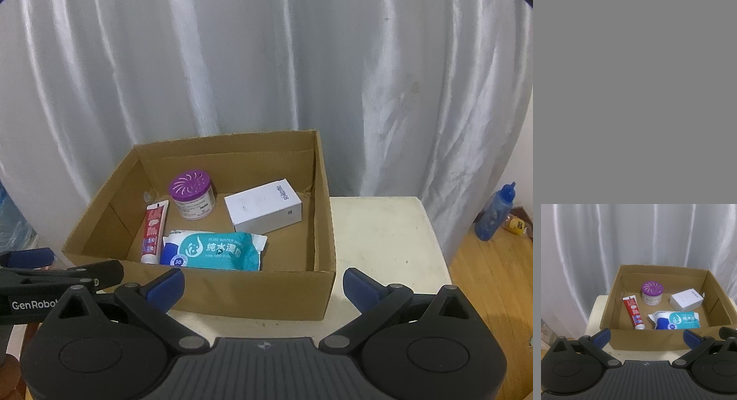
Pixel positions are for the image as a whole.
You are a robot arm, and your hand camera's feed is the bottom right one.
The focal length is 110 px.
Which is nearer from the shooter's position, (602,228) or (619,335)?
(619,335)

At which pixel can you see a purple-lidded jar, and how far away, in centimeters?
(652, 293), 29.2 centimeters

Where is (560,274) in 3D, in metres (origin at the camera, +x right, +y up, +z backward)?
(-0.268, 0.093, -0.306)

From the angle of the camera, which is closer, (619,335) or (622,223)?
(619,335)

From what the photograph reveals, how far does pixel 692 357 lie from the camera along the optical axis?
6.0 centimetres

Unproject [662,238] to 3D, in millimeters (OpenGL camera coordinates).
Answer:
(69, 197, -299)

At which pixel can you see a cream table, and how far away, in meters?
[594, 314], 0.314 meters

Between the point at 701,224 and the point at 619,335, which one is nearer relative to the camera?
the point at 619,335

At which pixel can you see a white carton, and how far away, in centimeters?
(686, 300), 28.6 centimeters

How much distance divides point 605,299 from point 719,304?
1.111ft

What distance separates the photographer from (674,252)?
0.329 metres

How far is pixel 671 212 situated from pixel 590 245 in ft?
0.891

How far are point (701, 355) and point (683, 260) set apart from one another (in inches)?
13.97

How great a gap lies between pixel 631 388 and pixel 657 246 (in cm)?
35.7

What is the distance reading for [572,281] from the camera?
1.140 feet

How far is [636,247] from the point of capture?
0.323 metres

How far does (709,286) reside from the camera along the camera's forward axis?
27.5 cm

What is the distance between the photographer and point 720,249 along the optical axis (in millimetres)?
300

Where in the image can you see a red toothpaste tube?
(633, 314)

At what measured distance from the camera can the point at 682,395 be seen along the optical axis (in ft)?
0.111

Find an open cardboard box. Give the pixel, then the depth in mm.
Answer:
(647, 342), 199 mm

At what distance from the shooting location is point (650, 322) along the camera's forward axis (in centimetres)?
27.6
